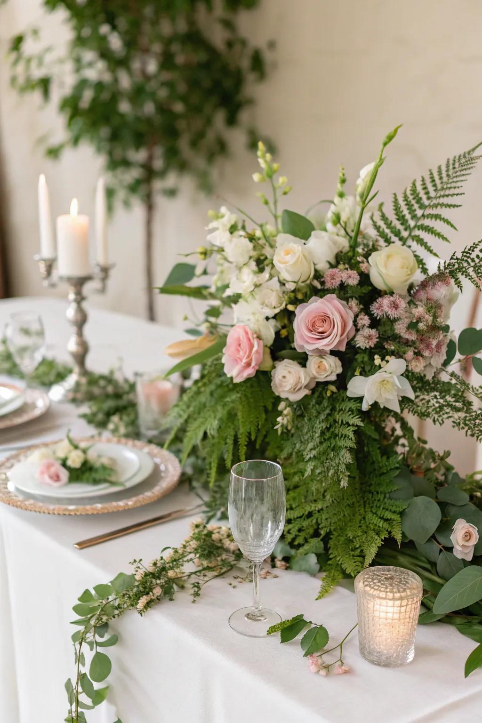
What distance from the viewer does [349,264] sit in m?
0.98

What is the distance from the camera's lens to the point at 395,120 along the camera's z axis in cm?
300

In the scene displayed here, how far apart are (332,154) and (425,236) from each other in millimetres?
1251

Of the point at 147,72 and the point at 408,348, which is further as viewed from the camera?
the point at 147,72

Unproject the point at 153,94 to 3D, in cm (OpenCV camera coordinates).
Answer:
(-41, -124, 346)

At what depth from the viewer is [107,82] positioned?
3.59 meters

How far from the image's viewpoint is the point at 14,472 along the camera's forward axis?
1.18 m

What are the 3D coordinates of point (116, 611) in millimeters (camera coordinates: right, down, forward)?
(-145, 292, 876)

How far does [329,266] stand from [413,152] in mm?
2133

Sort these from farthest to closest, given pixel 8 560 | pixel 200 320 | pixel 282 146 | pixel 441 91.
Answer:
pixel 282 146 > pixel 441 91 > pixel 200 320 > pixel 8 560

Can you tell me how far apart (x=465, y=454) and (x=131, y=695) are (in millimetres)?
921

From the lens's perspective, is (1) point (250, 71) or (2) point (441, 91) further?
(1) point (250, 71)

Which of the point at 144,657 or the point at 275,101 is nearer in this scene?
the point at 144,657

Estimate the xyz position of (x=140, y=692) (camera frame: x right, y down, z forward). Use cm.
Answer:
(-12, 39, 89)

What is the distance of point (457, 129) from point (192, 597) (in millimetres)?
2352

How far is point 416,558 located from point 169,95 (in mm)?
3027

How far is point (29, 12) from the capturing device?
4188 mm

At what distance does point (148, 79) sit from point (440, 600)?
128 inches

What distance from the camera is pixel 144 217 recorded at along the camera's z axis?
13.5 ft

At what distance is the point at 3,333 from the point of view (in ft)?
6.55

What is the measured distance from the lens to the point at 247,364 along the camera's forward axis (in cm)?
98

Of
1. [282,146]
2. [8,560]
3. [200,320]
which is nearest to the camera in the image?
[8,560]

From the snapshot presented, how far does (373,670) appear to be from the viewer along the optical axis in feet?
2.48
